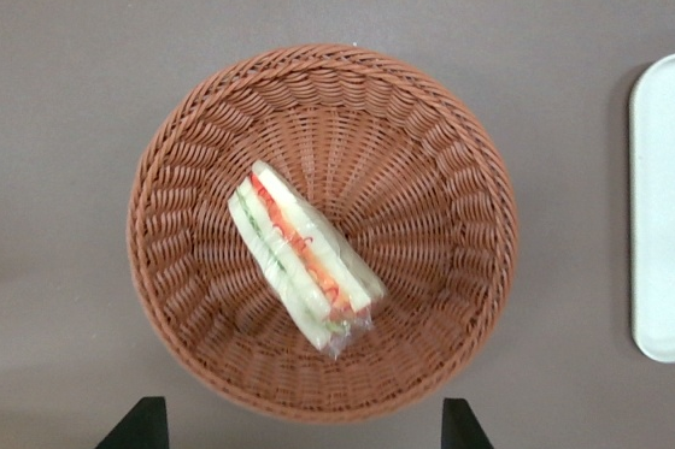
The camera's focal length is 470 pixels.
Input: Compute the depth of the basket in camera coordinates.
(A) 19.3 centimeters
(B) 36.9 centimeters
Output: B
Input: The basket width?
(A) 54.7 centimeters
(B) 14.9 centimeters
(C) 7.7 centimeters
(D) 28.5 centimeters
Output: D
